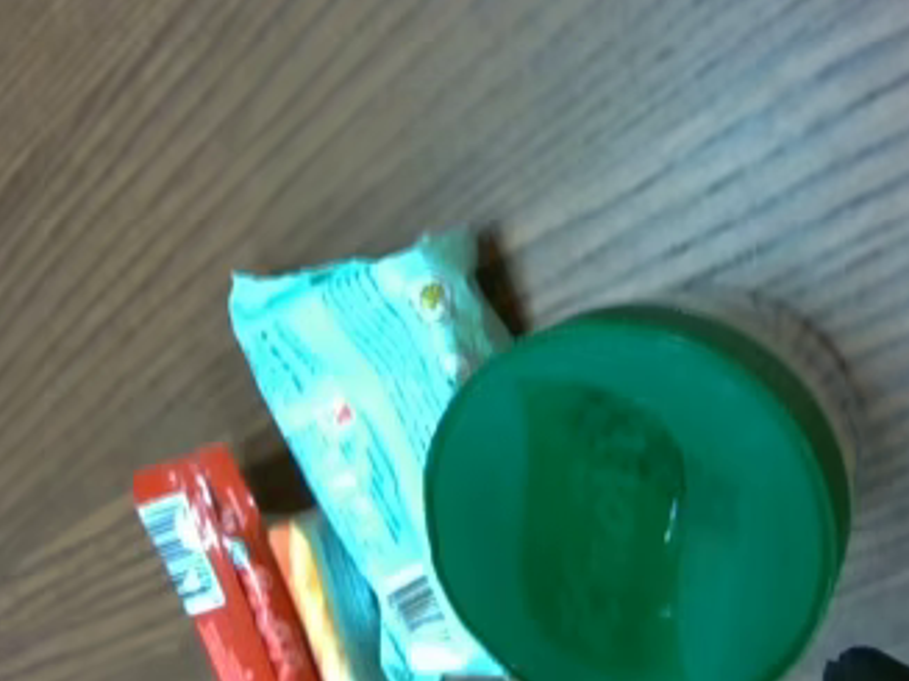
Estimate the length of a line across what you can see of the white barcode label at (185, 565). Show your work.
Real span ≈ 3.4 cm
Edges: (160, 498), (203, 612)
Span in pixels = √((203 − 160)² + (612 − 498)²) = 122 px
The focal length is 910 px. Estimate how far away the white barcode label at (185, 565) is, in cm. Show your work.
Depth = focal length × real span / span in pixels = 910 × 3.4 / 122 = 25.4 cm
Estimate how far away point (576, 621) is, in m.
0.144
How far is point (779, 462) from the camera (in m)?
0.128
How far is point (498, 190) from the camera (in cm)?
23.2
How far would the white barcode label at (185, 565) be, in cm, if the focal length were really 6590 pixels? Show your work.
Depth = focal length × real span / span in pixels = 6590 × 3.4 / 122 = 183.7 cm
